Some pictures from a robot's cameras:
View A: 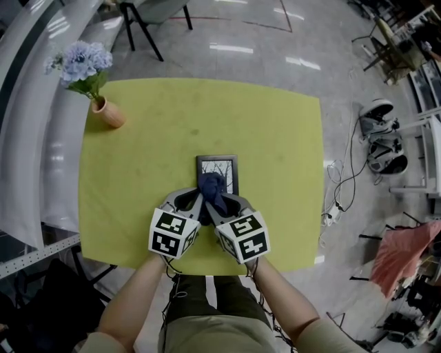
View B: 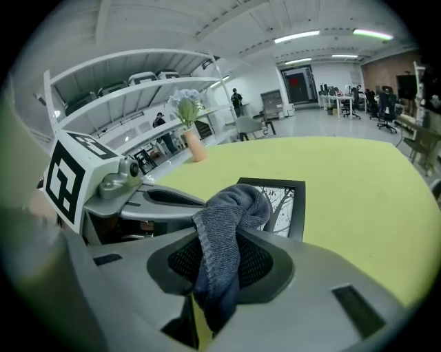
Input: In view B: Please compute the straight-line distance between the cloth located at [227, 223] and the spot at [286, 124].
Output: Around 4.26 meters.
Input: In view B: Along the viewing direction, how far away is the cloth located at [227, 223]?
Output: Around 0.08 meters.
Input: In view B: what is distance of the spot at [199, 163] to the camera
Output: Around 0.39 meters.
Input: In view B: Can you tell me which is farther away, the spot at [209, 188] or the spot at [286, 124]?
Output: The spot at [286, 124].
